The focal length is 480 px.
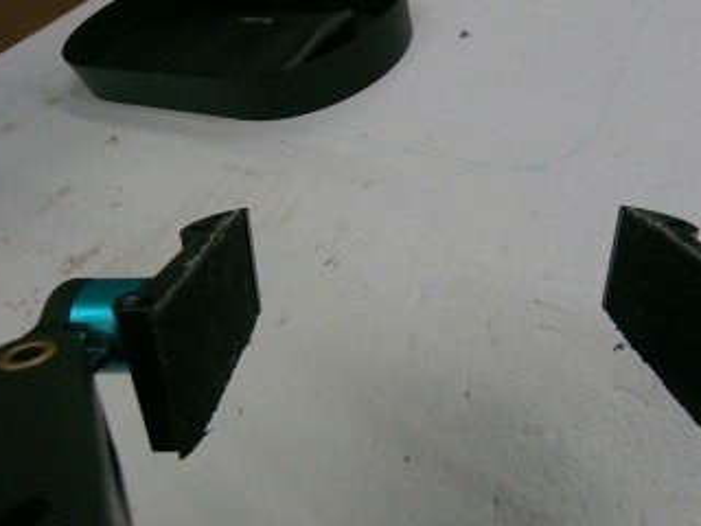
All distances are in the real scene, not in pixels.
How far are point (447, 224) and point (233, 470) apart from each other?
123 millimetres

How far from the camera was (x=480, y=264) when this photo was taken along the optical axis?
182 mm

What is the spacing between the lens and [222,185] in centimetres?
26.7

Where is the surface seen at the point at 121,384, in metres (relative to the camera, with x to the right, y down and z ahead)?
(-0.091, 0.049, 0.199)

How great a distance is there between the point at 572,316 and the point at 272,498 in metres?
0.115

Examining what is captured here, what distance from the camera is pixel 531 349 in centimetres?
15.4

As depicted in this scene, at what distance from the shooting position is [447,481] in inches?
5.42

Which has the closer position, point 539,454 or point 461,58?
point 539,454

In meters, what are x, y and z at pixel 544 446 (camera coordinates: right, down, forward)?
(0.057, 0.054, 0.135)

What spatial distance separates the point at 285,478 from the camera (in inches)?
6.04

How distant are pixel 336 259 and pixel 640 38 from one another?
206mm

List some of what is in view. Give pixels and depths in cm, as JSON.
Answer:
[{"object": "white mat", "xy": [478, 165], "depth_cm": 21.8}, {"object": "tray", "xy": [248, 53], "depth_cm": 32.7}]

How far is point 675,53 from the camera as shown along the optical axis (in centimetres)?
22.7

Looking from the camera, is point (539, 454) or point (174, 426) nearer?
point (174, 426)

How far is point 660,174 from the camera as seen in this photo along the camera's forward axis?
18.3 cm

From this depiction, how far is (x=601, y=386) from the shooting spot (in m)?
0.140

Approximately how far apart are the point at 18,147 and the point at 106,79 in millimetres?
85

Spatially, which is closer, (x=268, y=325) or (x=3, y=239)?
(x=268, y=325)
